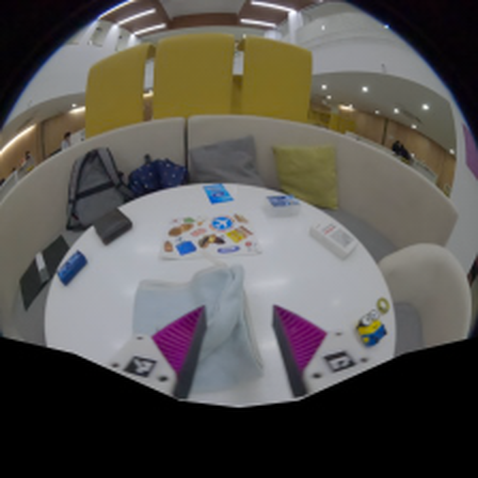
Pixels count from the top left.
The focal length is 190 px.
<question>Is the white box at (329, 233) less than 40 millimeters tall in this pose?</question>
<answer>yes</answer>
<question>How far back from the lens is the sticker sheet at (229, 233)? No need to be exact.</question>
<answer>Around 438 millimeters.</answer>
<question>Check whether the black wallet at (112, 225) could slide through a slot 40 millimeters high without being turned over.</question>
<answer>yes</answer>
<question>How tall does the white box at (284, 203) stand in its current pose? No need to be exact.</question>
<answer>It's 35 millimeters tall.</answer>
